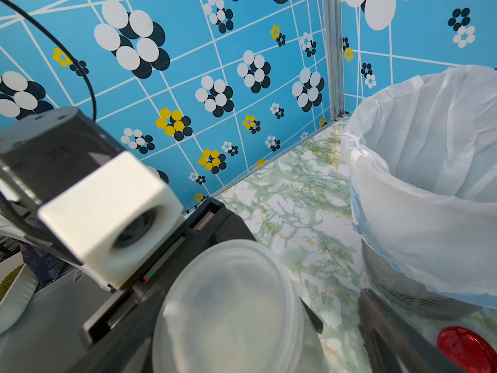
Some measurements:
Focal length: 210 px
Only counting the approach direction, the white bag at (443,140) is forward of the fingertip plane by 255 mm.
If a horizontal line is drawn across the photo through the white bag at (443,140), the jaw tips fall below it.
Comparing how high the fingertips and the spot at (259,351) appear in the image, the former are higher.
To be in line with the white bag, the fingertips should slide 285 mm to the right.
